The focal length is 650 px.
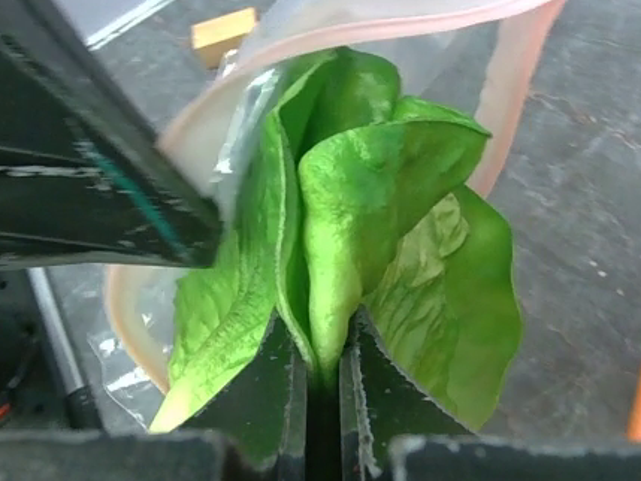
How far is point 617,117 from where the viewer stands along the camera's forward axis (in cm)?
38.7

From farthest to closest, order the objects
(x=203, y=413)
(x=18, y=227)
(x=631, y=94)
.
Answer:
(x=631, y=94) > (x=18, y=227) > (x=203, y=413)

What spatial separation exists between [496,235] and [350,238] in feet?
0.200

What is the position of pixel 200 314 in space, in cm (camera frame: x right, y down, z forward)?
(-3.0, 1.9, 16.3)

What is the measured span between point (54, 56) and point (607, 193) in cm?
32.4

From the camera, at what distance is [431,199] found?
0.125 m

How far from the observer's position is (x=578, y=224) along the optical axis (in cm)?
36.4

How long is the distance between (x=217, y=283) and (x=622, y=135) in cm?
31.0

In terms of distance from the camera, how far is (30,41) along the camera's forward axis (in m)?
0.122

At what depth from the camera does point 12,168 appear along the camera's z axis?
0.134 m

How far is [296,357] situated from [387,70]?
0.061 metres

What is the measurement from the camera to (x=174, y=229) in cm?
15.3

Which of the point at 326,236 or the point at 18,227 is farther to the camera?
the point at 18,227

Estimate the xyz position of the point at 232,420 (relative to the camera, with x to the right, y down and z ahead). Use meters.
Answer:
(-0.011, 0.023, 0.082)

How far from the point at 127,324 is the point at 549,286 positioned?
24.9 cm

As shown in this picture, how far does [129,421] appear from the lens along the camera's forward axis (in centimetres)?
39.0

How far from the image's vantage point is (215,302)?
0.522 feet

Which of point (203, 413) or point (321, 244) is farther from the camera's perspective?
point (321, 244)

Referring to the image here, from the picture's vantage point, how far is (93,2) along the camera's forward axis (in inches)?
23.92

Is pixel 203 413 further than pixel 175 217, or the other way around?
pixel 175 217

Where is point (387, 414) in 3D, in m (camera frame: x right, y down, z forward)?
(0.009, 0.023, 0.084)

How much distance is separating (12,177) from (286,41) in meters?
0.064

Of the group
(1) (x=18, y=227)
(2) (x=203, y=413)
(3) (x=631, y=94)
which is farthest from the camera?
(3) (x=631, y=94)
